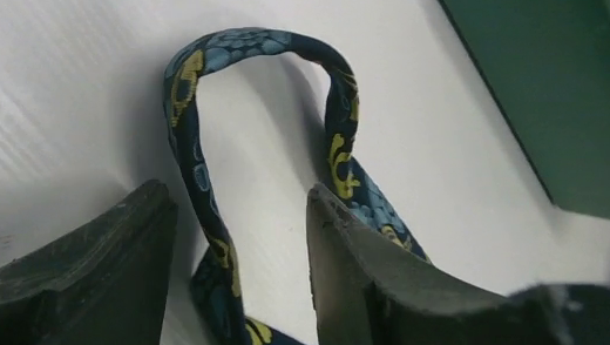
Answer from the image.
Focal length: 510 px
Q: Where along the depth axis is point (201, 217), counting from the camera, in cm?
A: 15.5 cm
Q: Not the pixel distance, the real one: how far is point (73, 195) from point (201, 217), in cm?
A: 3.9 cm
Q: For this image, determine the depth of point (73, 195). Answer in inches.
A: 5.7 in
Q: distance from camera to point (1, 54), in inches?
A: 5.0 in
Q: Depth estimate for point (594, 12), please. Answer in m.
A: 0.247 m
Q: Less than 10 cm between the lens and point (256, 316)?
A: No
